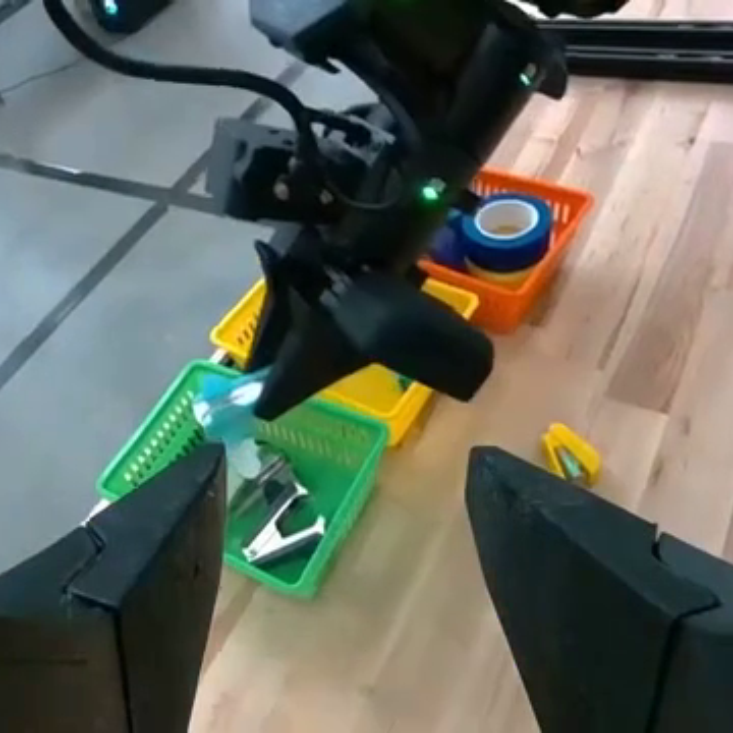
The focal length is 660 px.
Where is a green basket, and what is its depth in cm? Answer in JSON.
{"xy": [328, 438], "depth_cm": 42.6}
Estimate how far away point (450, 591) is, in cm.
37.4
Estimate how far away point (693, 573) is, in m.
0.065
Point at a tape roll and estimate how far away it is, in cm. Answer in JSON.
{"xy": [510, 227], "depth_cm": 48.2}
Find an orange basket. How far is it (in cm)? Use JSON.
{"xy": [503, 302], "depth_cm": 44.9}
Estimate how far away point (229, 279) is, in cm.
189.5
